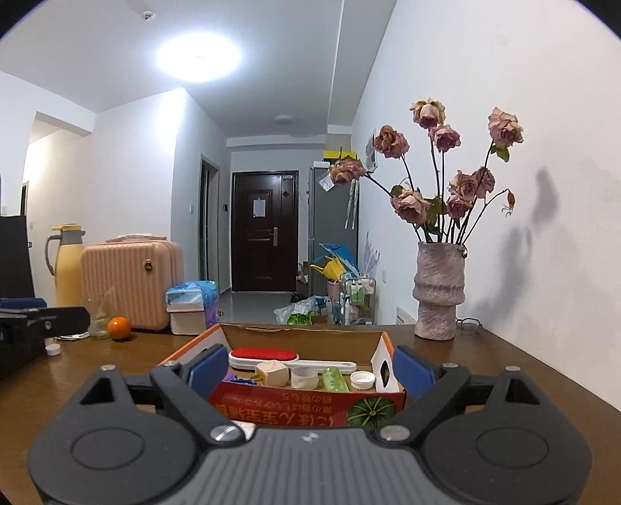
Range to point <87, 186>? No need to be exact. 257 centimetres.
Range to point <426, 347>? No need to be exact. 63 centimetres.
Range to point <322, 246>? No need to be exact. 292 centimetres.
Range to point <93, 369>? No need to be exact. 43 centimetres.
Range to point <129, 147>? No need to be exact. 255 centimetres.
